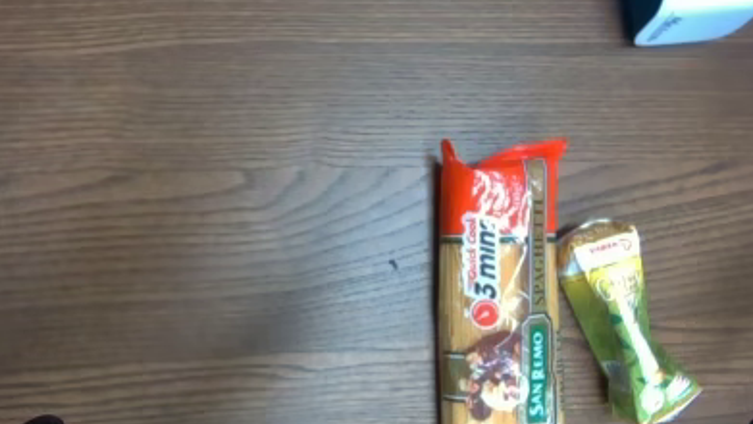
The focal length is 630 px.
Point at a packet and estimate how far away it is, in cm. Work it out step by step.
Position in the image: (651, 390)
Endpoints: (585, 224), (665, 421)
Apparent size = √((665 − 585)² + (421 − 224)²) = 213 px
Actual size ≈ 13.8 cm
Depth = focal length × actual size / apparent size = 630 × 13.8 / 213 = 40.8 cm
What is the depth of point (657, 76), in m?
0.483
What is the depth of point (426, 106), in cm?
44.8
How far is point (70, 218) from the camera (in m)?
0.400
